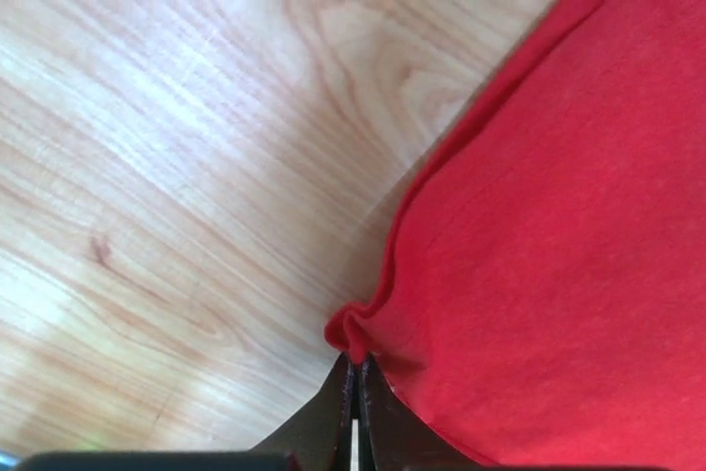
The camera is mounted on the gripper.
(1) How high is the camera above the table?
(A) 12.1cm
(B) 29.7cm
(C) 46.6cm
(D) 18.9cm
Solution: A
